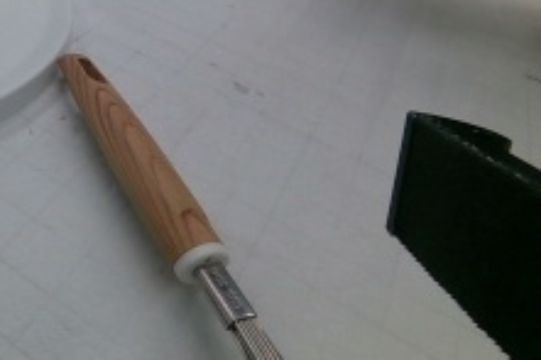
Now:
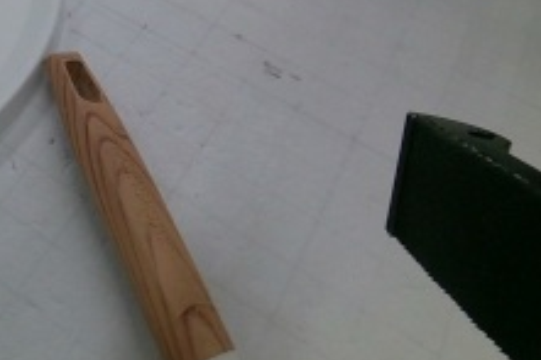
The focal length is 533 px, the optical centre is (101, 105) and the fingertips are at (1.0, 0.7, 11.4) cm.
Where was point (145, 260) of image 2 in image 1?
[150, 180]
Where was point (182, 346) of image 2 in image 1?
[182, 235]
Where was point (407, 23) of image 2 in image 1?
[343, 67]
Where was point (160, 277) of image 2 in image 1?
[162, 190]
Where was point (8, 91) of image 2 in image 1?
[30, 75]
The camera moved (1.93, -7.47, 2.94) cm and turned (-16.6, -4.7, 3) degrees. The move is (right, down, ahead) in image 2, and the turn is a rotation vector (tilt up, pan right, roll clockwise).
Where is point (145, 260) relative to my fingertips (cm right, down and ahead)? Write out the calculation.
In image 1: (150, 180)
Lens distortion: small
With the camera's turn undone = (150, 180) rotated by (16.6, 4.7, -3) degrees = (195, 21)
Shift in y = 21 - 260 = -239 px
Pixels from centre = 21 - 105 = -84 px
Depth = (focal length * move down - pixels from centre * move ahead) / shift = (533 * (-7.47) - (-84) * 2.94) / (-239) = (-3981.51 - (-246.96)) / (-239) = -3734.55 / (-239) = 15.6 cm
Right of the camera = (x - centre x) * depth / focal length = (145 - 101) * 15.6 / 533 = 1.3 cm
Down from the camera = (y - centre y) * depth / focal length = (260 - 105) * 15.6 / 533 = 4.5 cm
From the fingertips = (right, down, depth) - fingertips = (1.3, 4.5, 15.6) - (1.0, 0.7, 11.4) = (0.3, 3.8, 4.2) cm
Between the fingers? no
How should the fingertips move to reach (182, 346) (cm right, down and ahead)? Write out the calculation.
In image 1: (182, 235)
Lens distortion: small
With the camera's turn undone = (182, 235) rotated by (16.6, 4.7, -3) degrees = (228, 73)
Shift in y = 73 - 346 = -273 px
Pixels from centre = 73 - 105 = -32 px
Depth = (focal length * move down - pixels from centre * move ahead) / shift = (533 * (-7.47) - (-32) * 2.94) / (-273) = (-3981.51 - (-94.08)) / (-273) = -3887.43 / (-273) = 14.2 cm
Right of the camera = (x - centre x) * depth / focal length = (182 - 101) * 14.2 / 533 = 2.2 cm
Down from the camera = (y - centre y) * depth / focal length = (346 - 105) * 14.2 / 533 = 6.4 cm
From the fingertips = (right, down, depth) - fingertips = (2.2, 6.4, 14.2) - (1.0, 0.7, 11.4) = (1.2, 5.7, 2.8) cm
Between the fingers? no
